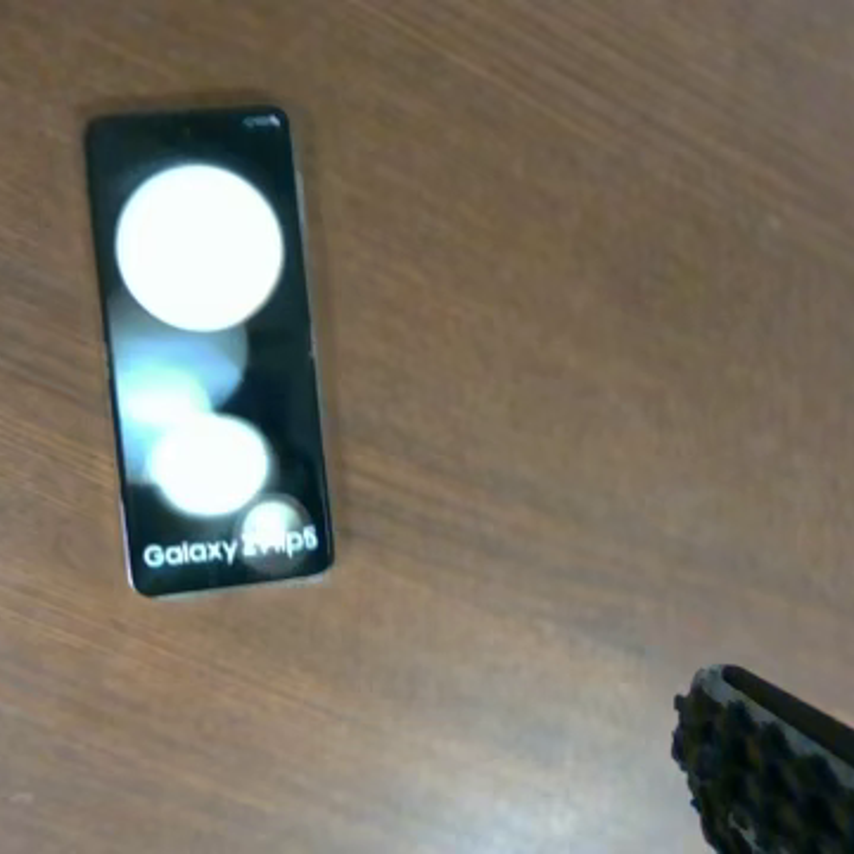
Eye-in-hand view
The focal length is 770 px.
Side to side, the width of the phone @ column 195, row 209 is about 0.07 m.
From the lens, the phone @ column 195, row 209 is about 0.27 m away.
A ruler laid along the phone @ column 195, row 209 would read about 0.17 m.
